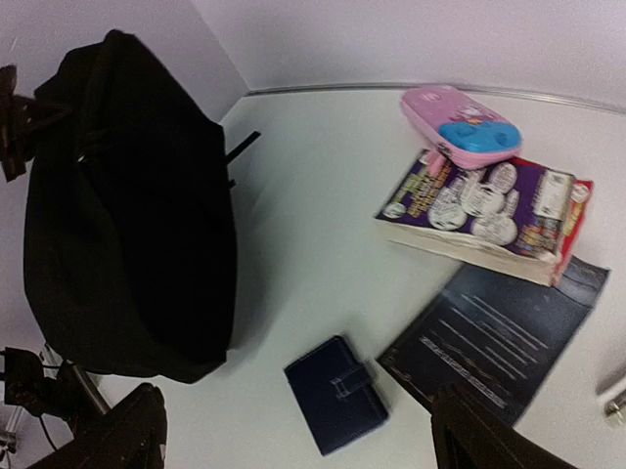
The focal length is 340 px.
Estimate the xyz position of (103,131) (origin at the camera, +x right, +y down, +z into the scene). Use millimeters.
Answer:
(-197, -101, 277)

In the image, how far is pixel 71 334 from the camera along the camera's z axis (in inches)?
9.29

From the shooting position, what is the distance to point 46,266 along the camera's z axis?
0.229 m

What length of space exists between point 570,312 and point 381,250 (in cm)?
22.4

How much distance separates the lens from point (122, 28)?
537mm

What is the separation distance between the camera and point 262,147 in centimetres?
62.2

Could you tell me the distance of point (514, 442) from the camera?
0.199 feet

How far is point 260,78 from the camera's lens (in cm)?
78.4

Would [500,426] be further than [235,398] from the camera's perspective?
No

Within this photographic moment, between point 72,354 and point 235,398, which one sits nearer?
point 72,354

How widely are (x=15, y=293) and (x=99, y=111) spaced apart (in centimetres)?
47.2

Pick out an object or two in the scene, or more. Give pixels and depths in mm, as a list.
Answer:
- bag (127, 215): 274 mm
- dark-blue wallet (337, 394): 296 mm

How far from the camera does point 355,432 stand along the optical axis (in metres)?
0.269

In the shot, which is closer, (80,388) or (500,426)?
(500,426)

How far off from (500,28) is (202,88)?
64.1 cm

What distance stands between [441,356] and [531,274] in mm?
111

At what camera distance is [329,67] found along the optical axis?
2.144ft

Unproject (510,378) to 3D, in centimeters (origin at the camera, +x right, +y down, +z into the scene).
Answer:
(17.6, 12.4, 23.6)
